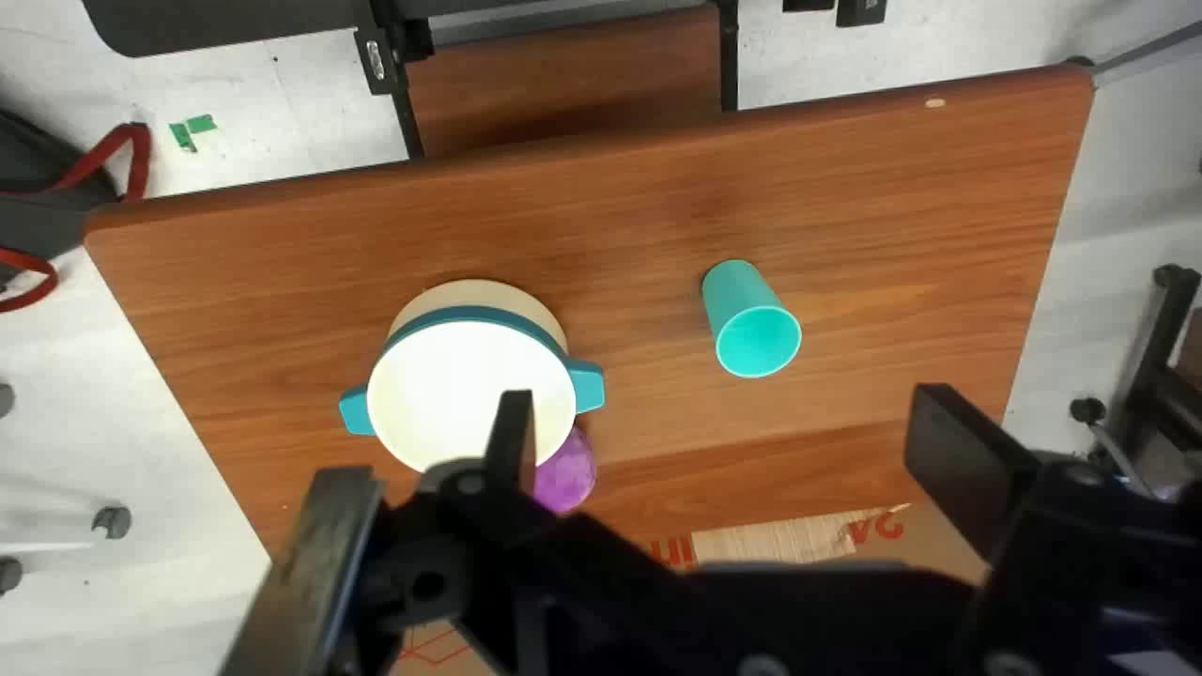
[request] the cup at (753, 325) how wide
Report lengths in m.
[reply] 0.045 meters.
[request] The cup at (753, 325) length? Report lengths in m.
[reply] 0.075 meters.
